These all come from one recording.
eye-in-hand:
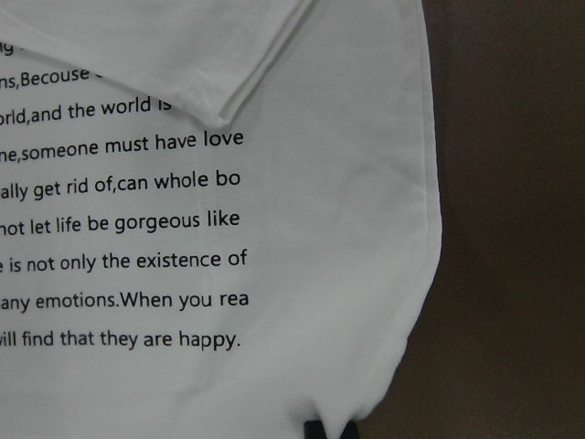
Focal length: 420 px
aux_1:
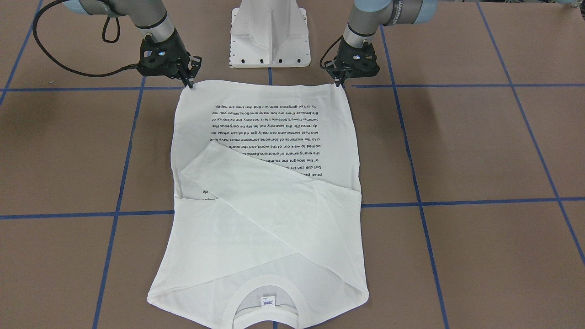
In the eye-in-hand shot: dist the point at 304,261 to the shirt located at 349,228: 30 mm
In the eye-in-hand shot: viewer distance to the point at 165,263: 237 mm
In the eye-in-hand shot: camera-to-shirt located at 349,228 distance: 223 mm
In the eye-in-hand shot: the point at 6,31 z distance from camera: 256 mm
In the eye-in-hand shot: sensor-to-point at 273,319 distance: 227 mm
